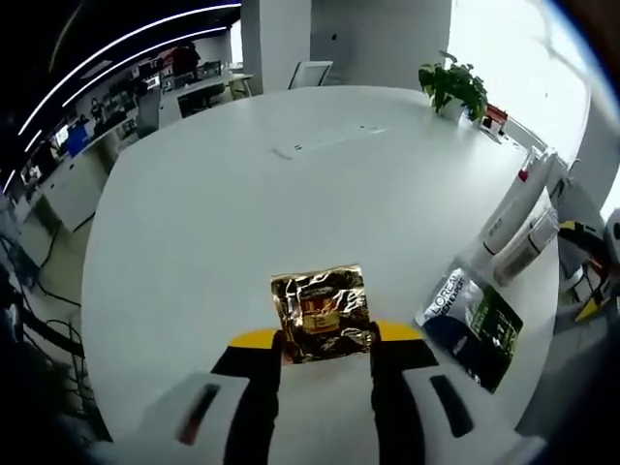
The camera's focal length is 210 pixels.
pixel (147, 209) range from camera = 26.9 cm
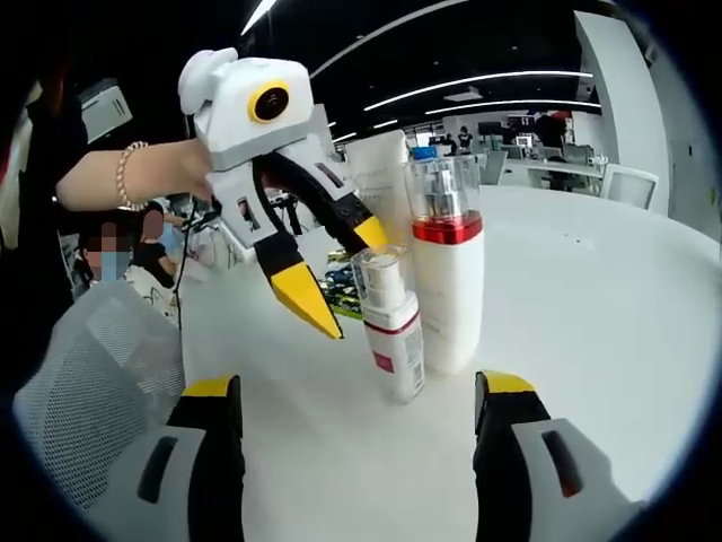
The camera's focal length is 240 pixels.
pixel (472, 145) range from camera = 438.7 cm
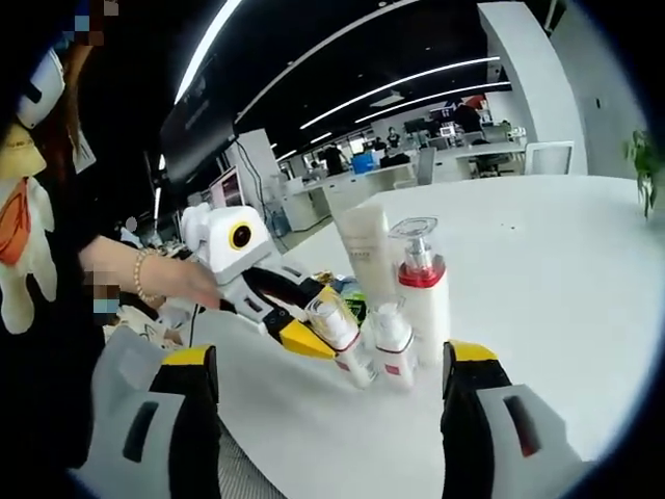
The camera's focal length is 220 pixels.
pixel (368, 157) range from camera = 280.7 cm
